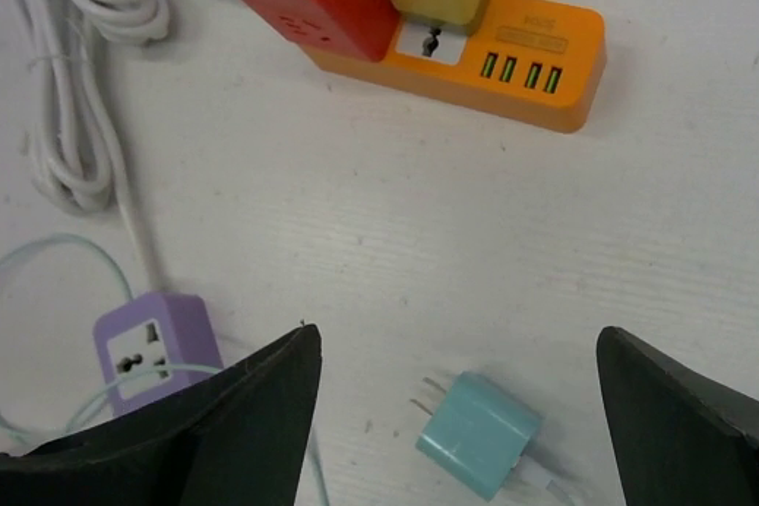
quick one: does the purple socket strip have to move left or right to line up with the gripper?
right

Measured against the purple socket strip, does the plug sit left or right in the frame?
right

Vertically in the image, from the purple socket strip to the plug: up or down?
down

